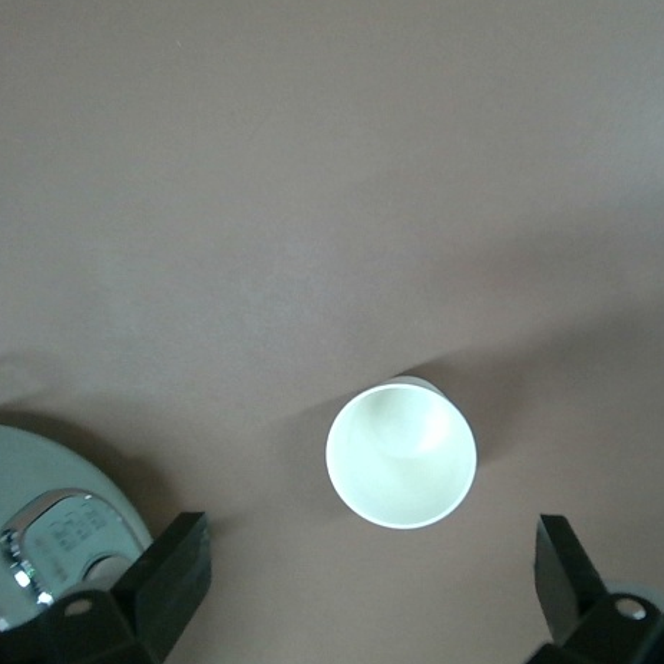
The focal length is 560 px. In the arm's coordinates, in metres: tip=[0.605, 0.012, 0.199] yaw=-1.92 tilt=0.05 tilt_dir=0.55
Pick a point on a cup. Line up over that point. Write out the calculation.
Cup: at (400, 446)
Spot straight below the gripper: (403, 413)
Gap right in the image ≈ -0.002 m
Gap up in the image ≈ -0.022 m
Image right, in the arm's axes = (cos(yaw), sin(yaw)) = (cos(-1.92), sin(-1.92)) = (-0.342, -0.940)
Image up, in the arm's axes = (-sin(yaw), cos(yaw)) = (0.940, -0.342)
Move = gap right × image right + gap up × image up = -0.002 × (-0.342, -0.940) + (-0.022) × (0.940, -0.342) = (-0.020, 0.009) m
Target = tip + move = (0.605, 0.012) + (-0.020, 0.009) = (0.585, 0.021) m
Distance to move = √((-0.020)² + 0.009²) = 0.022 m
Already lined up (within 0.02 m)? 0.022 ≥ 0.02, so no
